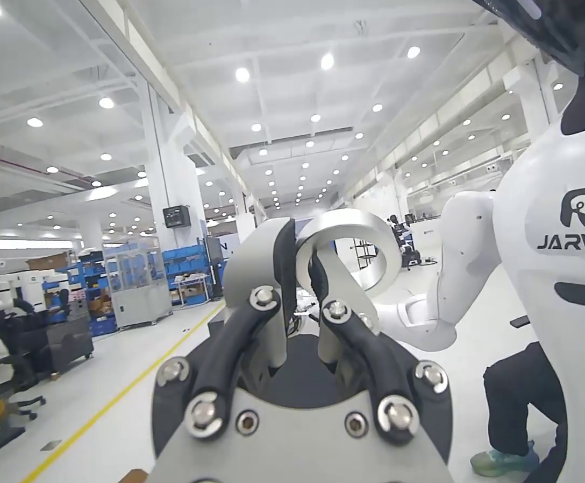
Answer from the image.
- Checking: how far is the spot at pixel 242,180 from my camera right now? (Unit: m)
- 9.080 metres.
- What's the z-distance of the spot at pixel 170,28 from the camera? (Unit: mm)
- 4412 millimetres.
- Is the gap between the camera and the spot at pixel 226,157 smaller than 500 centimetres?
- No.
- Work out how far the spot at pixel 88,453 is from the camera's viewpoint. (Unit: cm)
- 175.4 centimetres.
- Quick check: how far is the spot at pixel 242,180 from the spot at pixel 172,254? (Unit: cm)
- 376.0 centimetres.
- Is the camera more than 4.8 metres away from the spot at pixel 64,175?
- Yes.
